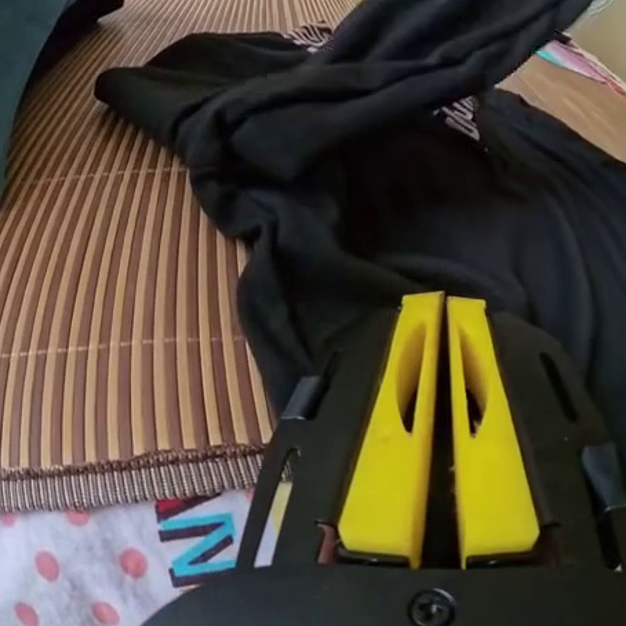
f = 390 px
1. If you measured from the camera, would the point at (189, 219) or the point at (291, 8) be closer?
point at (189, 219)
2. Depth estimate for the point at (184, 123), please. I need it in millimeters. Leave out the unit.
253
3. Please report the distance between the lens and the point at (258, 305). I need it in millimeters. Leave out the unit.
211
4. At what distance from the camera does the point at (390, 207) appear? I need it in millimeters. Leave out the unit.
279
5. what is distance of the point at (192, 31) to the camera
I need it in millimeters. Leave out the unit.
435
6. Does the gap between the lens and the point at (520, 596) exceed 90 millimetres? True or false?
false
